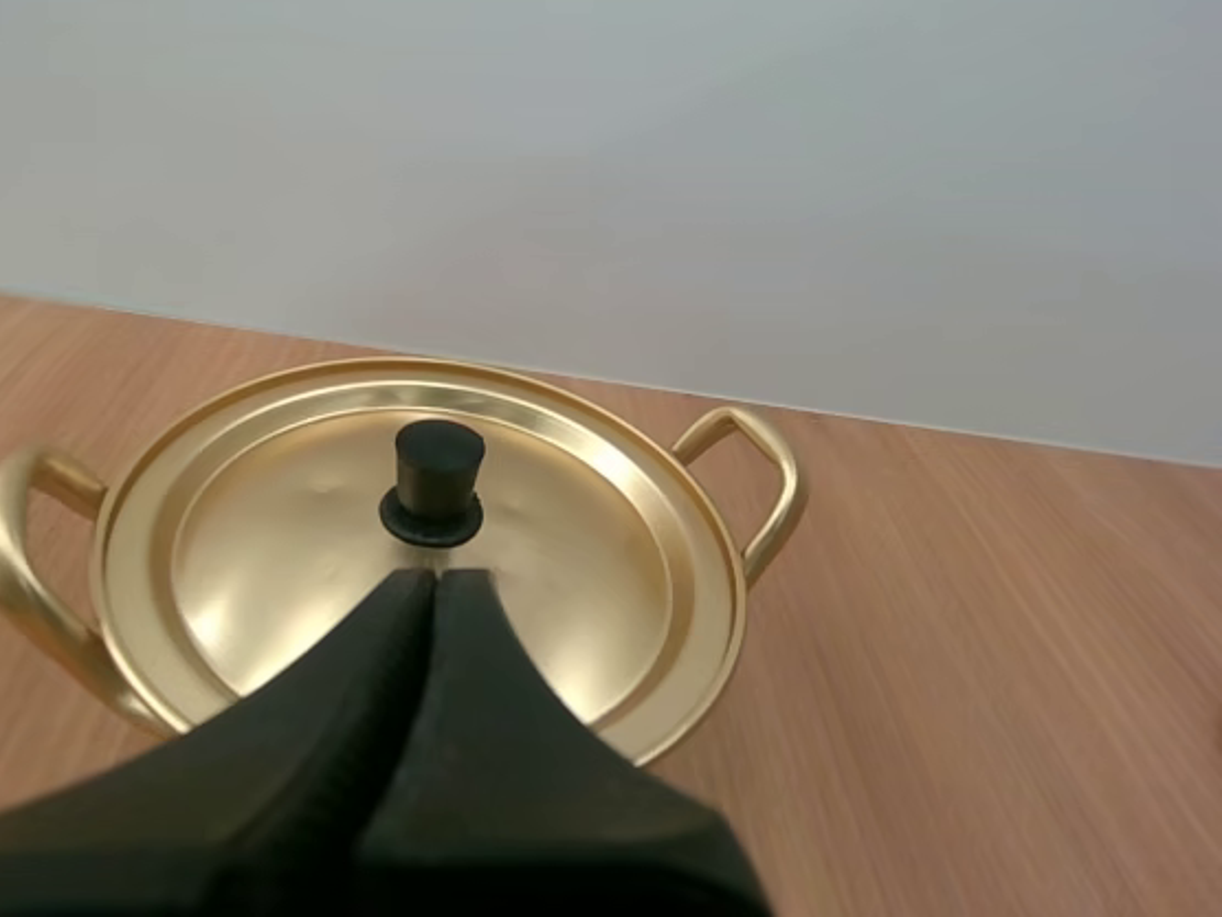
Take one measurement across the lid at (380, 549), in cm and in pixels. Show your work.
Real size ~ 16.1 cm
Endpoints: (100, 531), (742, 574)
Apparent size = sqrt((742 - 100)**2 + (574 - 531)**2) = 643 px
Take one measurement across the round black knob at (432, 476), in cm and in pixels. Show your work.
Real size ~ 3.3 cm
Endpoints: (428, 546), (436, 421)
Apparent size = sqrt((436 - 428)**2 + (546 - 421)**2) = 125 px
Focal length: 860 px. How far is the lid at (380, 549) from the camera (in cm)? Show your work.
Depth = focal length * real size / apparent size = 860 * 16.1 / 643 = 21.5 cm
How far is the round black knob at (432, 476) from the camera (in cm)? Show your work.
Depth = focal length * real size / apparent size = 860 * 3.3 / 125 = 22.7 cm
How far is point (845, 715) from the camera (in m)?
0.285
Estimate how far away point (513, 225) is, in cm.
39.9
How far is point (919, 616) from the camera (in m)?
0.333
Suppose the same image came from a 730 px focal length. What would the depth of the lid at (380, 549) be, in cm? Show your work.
Depth = focal length * real size / apparent size = 730 * 16.1 / 643 = 18.3 cm
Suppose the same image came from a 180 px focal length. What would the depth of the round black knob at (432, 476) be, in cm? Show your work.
Depth = focal length * real size / apparent size = 180 * 3.3 / 125 = 4.8 cm
